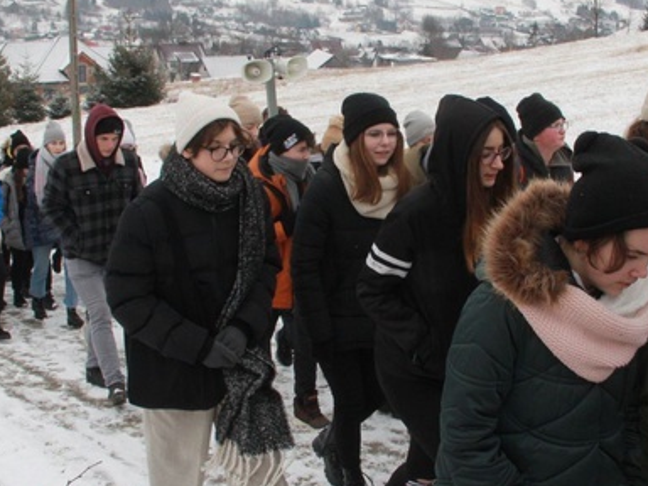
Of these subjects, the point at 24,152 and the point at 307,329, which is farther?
the point at 24,152

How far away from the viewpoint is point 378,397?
448 centimetres

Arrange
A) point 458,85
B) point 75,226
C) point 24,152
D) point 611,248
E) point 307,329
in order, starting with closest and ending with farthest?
point 611,248
point 307,329
point 75,226
point 24,152
point 458,85

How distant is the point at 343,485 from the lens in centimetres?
457

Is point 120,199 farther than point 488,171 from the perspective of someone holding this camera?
Yes

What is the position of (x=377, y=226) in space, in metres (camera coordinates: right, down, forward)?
(0.27, -0.08, 4.32)

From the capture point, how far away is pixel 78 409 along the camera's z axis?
20.6 ft

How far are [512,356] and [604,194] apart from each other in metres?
0.50

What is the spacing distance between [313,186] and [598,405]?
2.28 meters

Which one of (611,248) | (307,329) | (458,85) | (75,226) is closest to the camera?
(611,248)

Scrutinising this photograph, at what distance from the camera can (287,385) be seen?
6.74m

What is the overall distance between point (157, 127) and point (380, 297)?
3109 cm

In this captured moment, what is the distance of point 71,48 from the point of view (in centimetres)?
2494

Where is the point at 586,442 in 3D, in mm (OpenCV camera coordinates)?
(728, 555, 2347)

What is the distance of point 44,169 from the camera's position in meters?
8.92

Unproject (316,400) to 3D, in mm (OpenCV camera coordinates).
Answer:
(-46, 1067, 5894)

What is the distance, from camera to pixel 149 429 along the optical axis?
13.1 feet

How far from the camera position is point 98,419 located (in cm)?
603

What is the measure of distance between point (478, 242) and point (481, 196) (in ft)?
0.60

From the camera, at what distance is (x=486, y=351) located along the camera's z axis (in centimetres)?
231

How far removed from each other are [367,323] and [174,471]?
1.13m

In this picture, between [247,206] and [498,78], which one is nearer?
[247,206]

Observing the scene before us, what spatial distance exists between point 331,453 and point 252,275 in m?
1.42
